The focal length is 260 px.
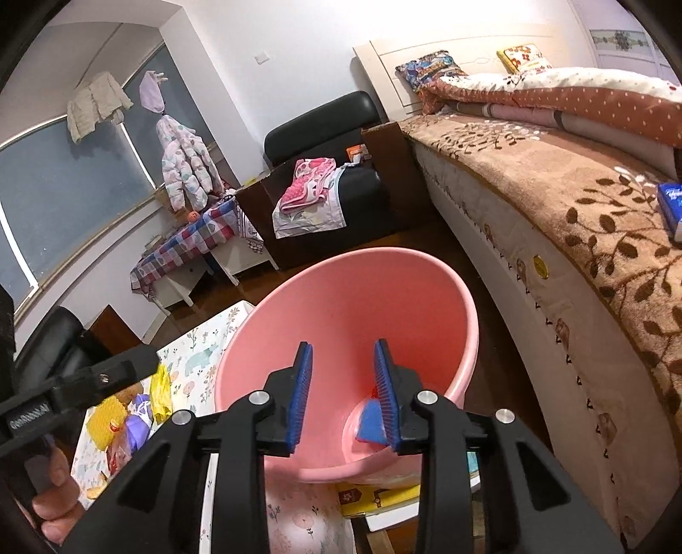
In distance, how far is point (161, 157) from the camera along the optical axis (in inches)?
72.40

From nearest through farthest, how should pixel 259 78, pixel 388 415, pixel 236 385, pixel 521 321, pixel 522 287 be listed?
pixel 388 415 < pixel 236 385 < pixel 522 287 < pixel 521 321 < pixel 259 78

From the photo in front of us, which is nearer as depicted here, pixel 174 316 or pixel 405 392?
pixel 405 392

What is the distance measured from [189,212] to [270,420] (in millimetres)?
1934

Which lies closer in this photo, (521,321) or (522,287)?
(522,287)

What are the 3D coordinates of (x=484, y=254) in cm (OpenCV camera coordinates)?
(37.0, -6.9, 60.9)

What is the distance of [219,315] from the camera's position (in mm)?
361

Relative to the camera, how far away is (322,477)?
109 millimetres

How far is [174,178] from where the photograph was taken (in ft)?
4.571

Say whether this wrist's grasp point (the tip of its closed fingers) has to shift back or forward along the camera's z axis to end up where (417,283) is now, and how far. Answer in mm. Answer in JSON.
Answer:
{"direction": "forward", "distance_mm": 106}

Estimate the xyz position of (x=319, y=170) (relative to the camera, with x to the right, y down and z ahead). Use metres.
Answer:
(-0.118, -0.584, 1.300)

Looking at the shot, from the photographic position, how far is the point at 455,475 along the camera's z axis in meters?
0.045

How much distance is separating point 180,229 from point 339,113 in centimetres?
136.5

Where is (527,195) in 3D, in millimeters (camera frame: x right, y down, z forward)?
(258, -119, 286)

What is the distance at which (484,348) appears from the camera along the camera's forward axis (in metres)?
0.599

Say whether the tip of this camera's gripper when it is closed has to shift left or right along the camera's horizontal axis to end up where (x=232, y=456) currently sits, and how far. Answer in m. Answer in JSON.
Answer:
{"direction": "left", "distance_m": 0.029}

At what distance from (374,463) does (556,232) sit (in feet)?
0.987

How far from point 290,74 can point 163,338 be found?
2.172 m

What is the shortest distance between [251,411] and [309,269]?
223mm

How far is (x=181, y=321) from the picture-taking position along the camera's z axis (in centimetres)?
173.5

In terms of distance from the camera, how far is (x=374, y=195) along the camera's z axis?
119.0cm

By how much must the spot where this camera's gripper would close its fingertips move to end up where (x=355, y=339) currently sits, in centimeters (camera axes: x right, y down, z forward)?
(1.5, 3.5, 18.9)

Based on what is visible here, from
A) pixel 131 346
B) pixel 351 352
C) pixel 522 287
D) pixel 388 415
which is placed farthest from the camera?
pixel 131 346

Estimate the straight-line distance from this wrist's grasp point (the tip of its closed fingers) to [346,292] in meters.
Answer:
0.163

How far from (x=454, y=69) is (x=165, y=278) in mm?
2469

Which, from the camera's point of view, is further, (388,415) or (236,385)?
(236,385)

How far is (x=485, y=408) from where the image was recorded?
0.479 m
